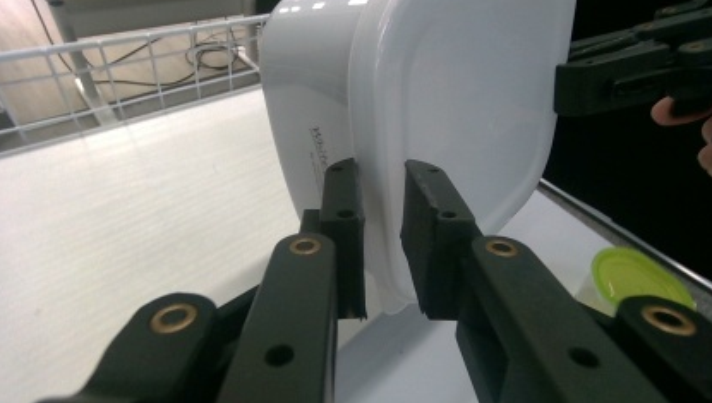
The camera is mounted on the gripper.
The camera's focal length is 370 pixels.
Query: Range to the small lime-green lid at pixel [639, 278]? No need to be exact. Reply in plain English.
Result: The small lime-green lid at pixel [639, 278] appears at a camera distance of 41 cm.
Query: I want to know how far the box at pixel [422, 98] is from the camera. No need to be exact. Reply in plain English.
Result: In this image, the depth of the box at pixel [422, 98] is roughly 13 cm.
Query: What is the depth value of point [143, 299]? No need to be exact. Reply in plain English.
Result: Point [143, 299] is at a depth of 36 cm.
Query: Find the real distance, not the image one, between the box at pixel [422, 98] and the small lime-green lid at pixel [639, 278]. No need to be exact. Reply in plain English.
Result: The distance from the box at pixel [422, 98] to the small lime-green lid at pixel [639, 278] is 42 cm.
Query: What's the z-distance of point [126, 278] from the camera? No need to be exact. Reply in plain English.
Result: Point [126, 278] lies at roughly 37 cm from the camera.
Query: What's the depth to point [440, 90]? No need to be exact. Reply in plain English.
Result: Point [440, 90] is at a depth of 14 cm.
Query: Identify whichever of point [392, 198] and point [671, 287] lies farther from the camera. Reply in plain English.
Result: Of point [392, 198] and point [671, 287], the more remote from the camera is point [671, 287].
